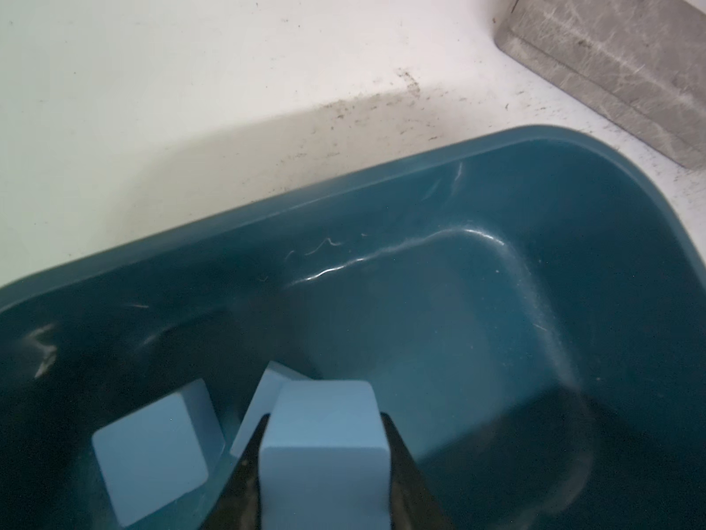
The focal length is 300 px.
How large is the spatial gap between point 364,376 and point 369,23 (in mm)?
196

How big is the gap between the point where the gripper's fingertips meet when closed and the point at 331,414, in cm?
1.7

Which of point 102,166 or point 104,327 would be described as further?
point 102,166

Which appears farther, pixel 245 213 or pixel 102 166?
pixel 102 166

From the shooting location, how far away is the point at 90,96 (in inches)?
5.52

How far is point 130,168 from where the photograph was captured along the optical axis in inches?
5.45

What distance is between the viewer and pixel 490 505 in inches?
5.73

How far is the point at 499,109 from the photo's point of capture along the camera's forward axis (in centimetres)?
19.4

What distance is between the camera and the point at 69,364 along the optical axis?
10.1 centimetres

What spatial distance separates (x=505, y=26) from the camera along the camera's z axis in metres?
0.192

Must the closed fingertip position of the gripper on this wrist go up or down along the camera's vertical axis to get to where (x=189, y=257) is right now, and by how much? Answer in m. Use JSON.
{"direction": "up", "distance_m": 0.051}

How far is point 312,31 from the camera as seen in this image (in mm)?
176

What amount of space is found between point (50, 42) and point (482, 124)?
0.244 m

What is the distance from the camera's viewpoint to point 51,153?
0.431 ft

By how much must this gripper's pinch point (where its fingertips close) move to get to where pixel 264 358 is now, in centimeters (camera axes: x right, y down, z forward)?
(-3.2, -0.9, 3.8)

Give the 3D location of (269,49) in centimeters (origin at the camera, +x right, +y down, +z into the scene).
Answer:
(-4.9, -11.7, 16.7)

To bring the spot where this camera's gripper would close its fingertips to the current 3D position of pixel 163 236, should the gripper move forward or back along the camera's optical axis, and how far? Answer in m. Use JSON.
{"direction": "back", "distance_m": 0.019}

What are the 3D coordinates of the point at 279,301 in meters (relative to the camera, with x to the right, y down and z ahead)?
(-0.036, 0.016, 0.139)

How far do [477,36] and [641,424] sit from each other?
0.714 feet

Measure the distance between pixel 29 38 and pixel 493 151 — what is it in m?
0.231

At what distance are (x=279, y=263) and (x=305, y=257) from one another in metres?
0.012

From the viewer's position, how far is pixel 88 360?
11.0cm

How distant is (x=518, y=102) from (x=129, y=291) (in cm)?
23.2

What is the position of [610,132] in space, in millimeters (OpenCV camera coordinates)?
(167, -81, 209)

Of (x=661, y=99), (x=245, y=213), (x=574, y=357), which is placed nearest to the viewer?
(x=245, y=213)

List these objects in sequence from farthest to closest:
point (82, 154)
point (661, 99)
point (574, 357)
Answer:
point (661, 99)
point (574, 357)
point (82, 154)

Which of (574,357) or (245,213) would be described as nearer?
(245,213)
